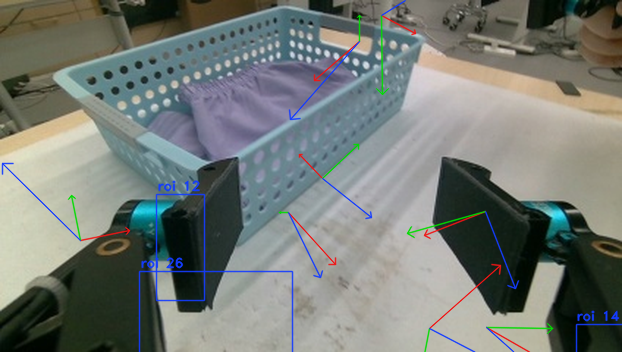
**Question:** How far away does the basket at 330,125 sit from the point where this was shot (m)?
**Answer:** About 0.257 meters

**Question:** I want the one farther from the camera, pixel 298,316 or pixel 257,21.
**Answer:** Pixel 257,21

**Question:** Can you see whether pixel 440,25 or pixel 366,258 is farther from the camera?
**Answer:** Pixel 440,25

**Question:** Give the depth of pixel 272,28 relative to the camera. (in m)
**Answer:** About 0.427 meters

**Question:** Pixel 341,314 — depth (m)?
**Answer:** About 0.197 meters

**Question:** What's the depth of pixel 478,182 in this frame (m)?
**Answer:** About 0.086 meters

